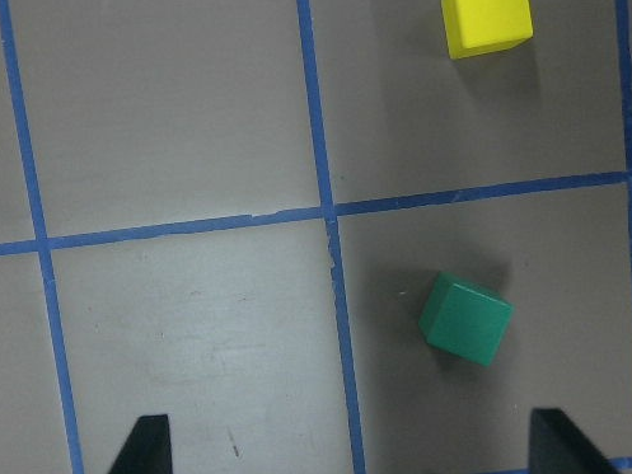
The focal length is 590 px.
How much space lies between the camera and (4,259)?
48.6cm

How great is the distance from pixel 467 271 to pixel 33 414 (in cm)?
38.5

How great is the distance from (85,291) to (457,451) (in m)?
0.338

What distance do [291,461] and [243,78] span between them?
322mm

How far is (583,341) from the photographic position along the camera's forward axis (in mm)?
490

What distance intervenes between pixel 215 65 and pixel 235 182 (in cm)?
9.4

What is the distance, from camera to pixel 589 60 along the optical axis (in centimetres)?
46.0

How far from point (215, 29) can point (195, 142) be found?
9.1 cm

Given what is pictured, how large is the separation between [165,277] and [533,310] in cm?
30.2

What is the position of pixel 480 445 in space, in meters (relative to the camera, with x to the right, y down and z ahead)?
(0.137, 0.174, 0.503)

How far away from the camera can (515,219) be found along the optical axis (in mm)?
477

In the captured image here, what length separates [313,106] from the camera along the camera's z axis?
0.466 metres

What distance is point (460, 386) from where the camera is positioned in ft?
1.629

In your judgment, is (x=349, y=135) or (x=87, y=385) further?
(x=87, y=385)

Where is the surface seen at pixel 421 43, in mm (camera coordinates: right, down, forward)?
(83, -152, 459)

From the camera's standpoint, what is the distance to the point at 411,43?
459 millimetres

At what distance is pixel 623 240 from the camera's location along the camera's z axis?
479 millimetres

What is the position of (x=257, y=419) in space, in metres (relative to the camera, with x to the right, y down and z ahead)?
(-0.049, 0.154, 0.502)

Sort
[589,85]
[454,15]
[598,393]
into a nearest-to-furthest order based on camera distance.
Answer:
[454,15]
[589,85]
[598,393]

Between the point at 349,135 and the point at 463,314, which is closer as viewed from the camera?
the point at 463,314

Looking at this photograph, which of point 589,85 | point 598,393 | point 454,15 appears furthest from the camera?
point 598,393

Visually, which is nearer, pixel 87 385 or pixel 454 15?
pixel 454 15

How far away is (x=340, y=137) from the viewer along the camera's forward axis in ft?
1.540
